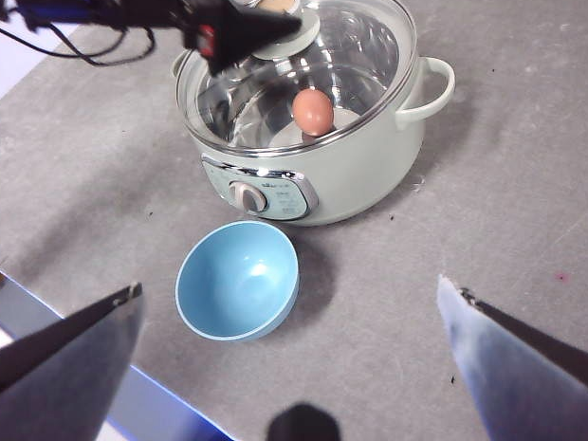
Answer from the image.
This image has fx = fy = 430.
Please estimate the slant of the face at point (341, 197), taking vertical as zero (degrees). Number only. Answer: 1
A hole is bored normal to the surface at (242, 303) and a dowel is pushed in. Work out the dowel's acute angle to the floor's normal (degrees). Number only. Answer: 6
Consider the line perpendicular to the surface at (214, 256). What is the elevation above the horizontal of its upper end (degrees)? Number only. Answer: 23
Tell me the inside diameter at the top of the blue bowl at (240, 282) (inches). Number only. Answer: 4.3
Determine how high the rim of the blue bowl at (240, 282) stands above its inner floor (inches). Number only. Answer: 1.8
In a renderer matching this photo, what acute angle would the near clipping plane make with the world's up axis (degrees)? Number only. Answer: 55
